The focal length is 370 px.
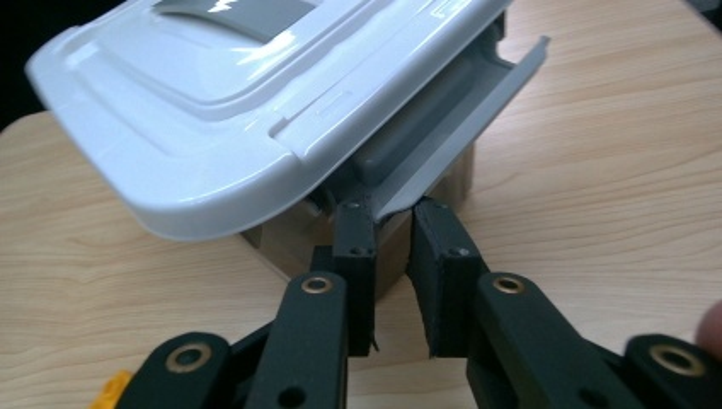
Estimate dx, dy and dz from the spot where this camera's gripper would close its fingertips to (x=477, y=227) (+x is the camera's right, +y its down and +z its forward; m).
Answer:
(0.060, 0.007, 0.103)

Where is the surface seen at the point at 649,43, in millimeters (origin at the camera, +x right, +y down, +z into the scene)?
(209, -116, 265)

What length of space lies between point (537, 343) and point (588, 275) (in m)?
0.154

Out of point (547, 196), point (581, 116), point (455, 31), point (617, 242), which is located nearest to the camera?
point (455, 31)

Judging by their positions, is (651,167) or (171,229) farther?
(651,167)

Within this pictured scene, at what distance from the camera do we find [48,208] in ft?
1.209

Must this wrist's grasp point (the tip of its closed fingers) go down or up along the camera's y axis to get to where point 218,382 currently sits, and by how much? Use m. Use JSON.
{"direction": "down", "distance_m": 0.020}

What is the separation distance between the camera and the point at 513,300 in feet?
0.218

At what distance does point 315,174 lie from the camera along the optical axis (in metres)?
0.091

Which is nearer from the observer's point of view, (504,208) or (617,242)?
(617,242)

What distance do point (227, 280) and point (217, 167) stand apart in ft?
0.575

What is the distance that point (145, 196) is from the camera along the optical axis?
0.088 m

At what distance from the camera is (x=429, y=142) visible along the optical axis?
147 mm

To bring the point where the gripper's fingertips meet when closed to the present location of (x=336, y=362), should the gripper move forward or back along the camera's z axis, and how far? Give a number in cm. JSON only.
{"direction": "back", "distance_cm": 5.9}

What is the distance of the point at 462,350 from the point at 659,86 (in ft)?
0.849

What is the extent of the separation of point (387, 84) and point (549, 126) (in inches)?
7.49

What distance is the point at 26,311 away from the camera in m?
0.284

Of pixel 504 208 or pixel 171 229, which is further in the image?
pixel 504 208

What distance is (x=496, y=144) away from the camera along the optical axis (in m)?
0.249

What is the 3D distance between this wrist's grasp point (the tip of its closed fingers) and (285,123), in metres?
0.043

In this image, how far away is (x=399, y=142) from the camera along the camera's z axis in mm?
135

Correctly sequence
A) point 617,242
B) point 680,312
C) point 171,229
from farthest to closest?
point 617,242 > point 680,312 > point 171,229

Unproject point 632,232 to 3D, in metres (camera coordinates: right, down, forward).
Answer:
(0.140, 0.015, 0.188)

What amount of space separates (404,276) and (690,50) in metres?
0.250

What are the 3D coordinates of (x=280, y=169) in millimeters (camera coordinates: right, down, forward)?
(-19, -8, 86)

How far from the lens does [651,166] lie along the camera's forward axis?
0.680 feet

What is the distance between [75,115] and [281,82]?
3.34 inches
